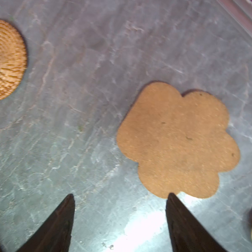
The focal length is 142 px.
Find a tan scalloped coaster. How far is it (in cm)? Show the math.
Position in the image: (178, 141)
Opposite edges: (149, 191), (210, 94)
Span in pixels = sqrt((210 - 149)^2 + (191 - 94)^2) = 115 px
Actual span ≈ 12.0 cm
Distance from the camera = focal length * actual span / span in pixels = 142 * 12.0 / 115 = 14.8 cm
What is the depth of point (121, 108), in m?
0.173
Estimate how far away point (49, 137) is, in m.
0.190
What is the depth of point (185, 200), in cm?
16.0
